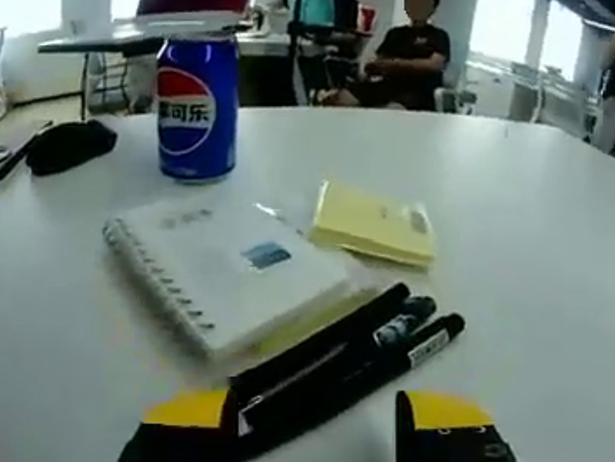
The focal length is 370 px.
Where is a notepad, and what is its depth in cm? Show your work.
Position in the image: (370, 225)
Edge pixels: (315, 210), (433, 240)
Size in pixels = √((433 - 315)² + (240 - 210)²) = 122 px
True size ≈ 7.8 cm
Depth = focal length × true size / size in pixels = 370 × 7.8 / 122 = 23.7 cm
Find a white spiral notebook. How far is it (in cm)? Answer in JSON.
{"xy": [230, 271], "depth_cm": 16.5}
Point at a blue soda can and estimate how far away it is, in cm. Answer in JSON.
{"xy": [195, 77], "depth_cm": 23.3}
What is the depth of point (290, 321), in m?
0.151
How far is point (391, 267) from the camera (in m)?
0.216
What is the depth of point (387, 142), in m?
0.433
